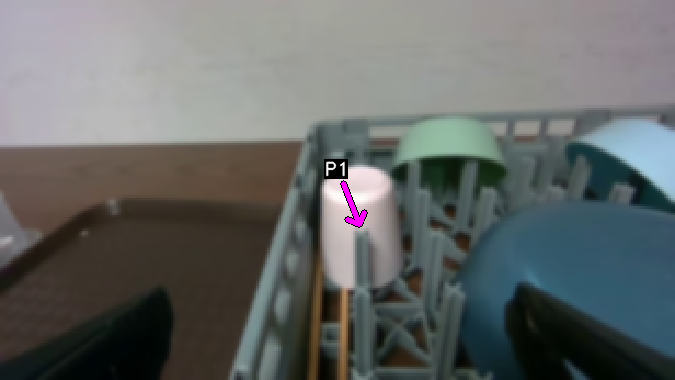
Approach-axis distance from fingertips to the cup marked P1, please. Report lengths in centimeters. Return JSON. {"value_cm": 15.1}
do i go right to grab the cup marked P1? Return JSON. {"value": true}
